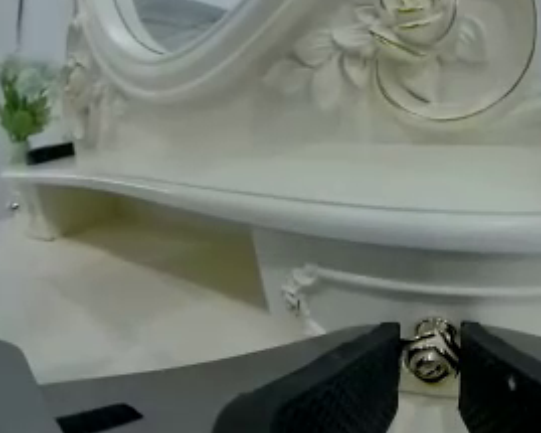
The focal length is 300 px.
Operator: How far does pixel 395,1 lie from the point of view of this shot?
Robot: 15.1 cm
Operator: How far does pixel 169,127 lie from the point of view of this shot?
Robot: 34.7 cm
Operator: How far does pixel 409,25 lie from the point of view of this shot?
Robot: 14.8 cm
Operator: How far does pixel 248,109 lie from the point of view of this shot?
Robot: 27.9 cm
Operator: How far does pixel 354,85 lie from the point of view of this shot?
Robot: 20.3 cm
